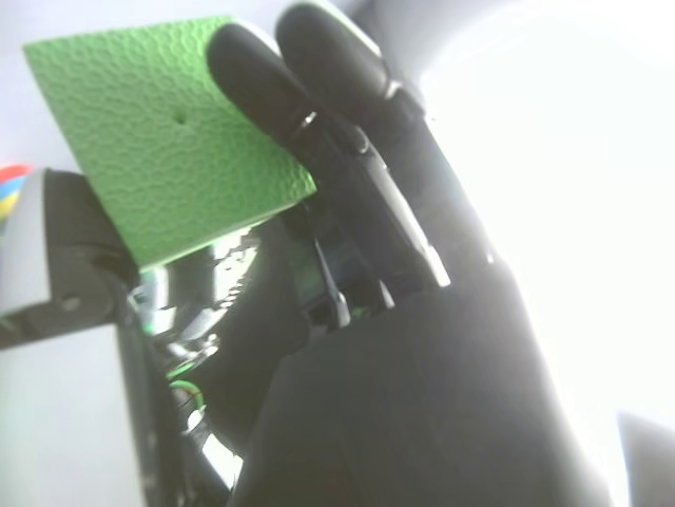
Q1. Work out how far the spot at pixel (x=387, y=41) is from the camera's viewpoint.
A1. Approx. 0.416m.

